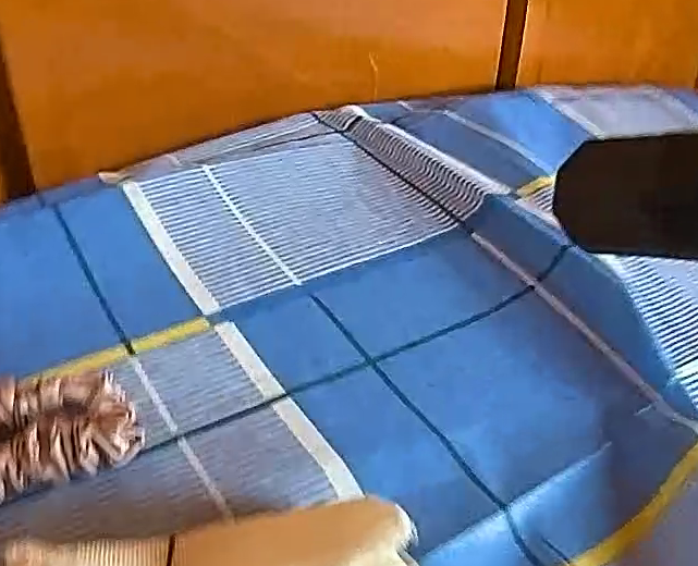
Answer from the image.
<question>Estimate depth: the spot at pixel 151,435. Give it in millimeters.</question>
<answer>About 210 mm.</answer>
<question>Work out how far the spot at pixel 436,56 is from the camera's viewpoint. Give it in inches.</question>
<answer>Somewhere near 18.4 in.</answer>
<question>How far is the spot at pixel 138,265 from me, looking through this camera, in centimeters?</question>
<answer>27.4 cm.</answer>
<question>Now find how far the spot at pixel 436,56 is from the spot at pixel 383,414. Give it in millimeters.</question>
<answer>~322 mm</answer>
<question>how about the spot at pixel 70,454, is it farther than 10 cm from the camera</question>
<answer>Yes.</answer>
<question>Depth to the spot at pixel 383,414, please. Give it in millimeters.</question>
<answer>It's roughly 232 mm from the lens.</answer>
